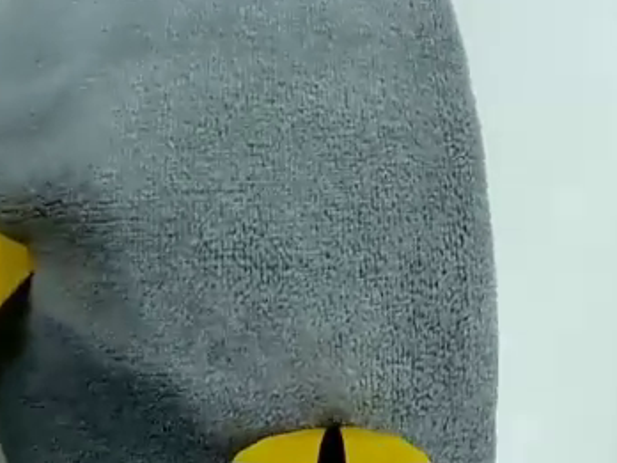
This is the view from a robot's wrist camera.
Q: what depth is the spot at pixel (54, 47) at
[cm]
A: 10.1
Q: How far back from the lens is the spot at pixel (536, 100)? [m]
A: 0.148
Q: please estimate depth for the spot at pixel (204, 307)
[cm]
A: 10.5
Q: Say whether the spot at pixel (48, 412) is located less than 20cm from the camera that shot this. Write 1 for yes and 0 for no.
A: 1
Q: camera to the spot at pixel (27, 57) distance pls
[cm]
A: 9.9
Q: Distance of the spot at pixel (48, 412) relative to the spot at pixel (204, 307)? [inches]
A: 2.7
